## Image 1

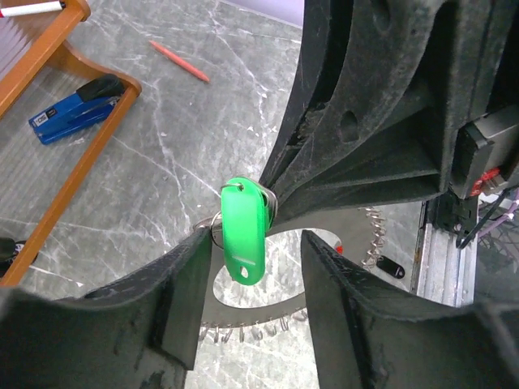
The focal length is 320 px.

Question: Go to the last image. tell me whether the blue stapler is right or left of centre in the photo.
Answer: left

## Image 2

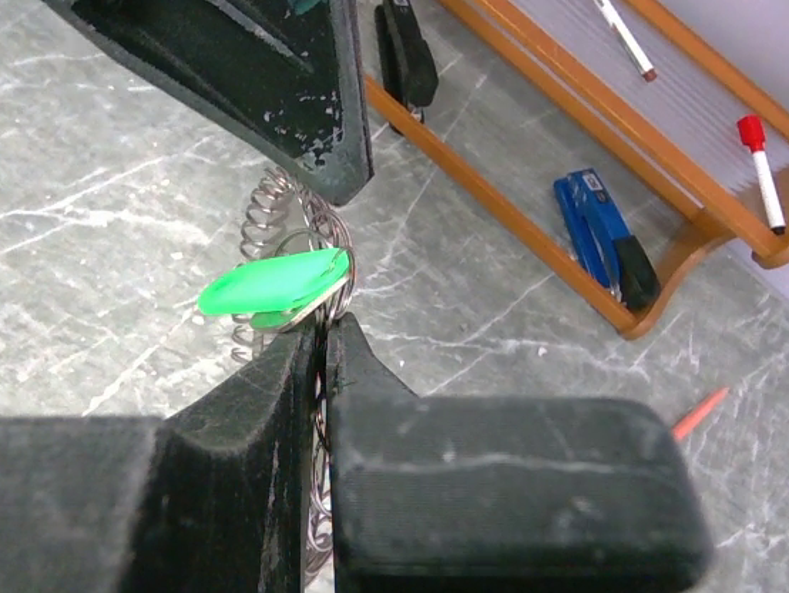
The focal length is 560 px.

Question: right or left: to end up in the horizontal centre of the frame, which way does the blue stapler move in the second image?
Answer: left

